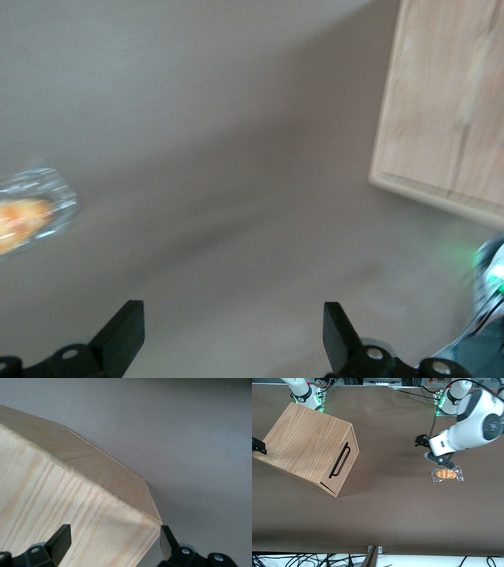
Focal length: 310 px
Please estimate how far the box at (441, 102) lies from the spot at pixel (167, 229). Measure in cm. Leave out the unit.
44.4
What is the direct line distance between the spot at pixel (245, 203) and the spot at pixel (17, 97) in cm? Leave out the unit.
32.6
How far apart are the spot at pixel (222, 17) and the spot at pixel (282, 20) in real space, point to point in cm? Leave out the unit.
9.0
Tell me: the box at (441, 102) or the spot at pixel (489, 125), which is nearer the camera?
spot at pixel (489, 125)
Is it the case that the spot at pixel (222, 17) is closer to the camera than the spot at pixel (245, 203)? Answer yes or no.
Yes
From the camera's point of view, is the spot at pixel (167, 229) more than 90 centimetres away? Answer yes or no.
No
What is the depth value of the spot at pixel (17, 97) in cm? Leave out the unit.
35.8
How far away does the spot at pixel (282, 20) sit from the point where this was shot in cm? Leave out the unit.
44.4
